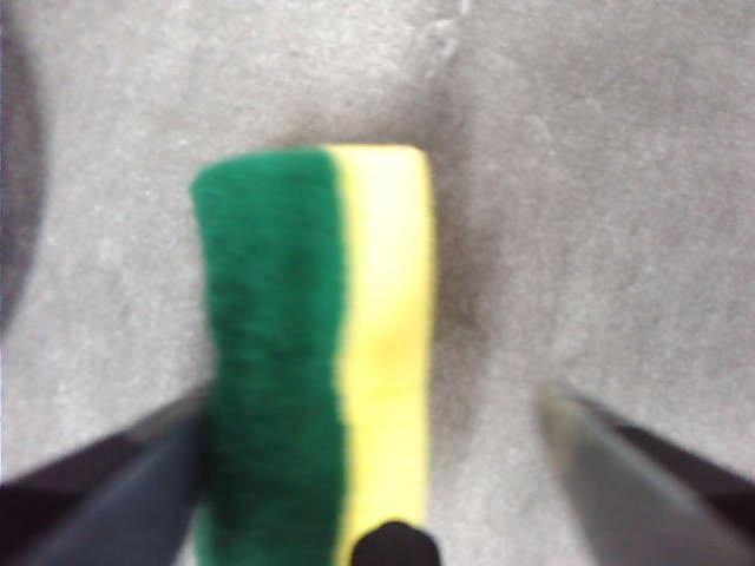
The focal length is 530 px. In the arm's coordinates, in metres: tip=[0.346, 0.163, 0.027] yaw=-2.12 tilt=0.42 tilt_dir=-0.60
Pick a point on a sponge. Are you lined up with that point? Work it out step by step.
Sponge: at (315, 235)
Spot straight below the gripper: (386, 382)
Error right in the image ≈ -0.017 m
Error up in the image ≈ 0.037 m
Image right, in the arm's axes = (cos(yaw), sin(yaw)) = (cos(-2.12), sin(-2.12)) = (-0.522, -0.853)
Image up, in the arm's axes = (-sin(yaw), cos(yaw)) = (0.853, -0.522)
Move = error right × image right + error up × image up = -0.017 × (-0.522, -0.853) + 0.037 × (0.853, -0.522) = (0.040, -0.005) m
Goal = tip + move = (0.346, 0.163) + (0.040, -0.005) = (0.386, 0.158) m
Distance to move = √(0.040² + (-0.005)²) = 0.040 m
Lined up (within 0.02 m)? 0.040 ≥ 0.02, so no
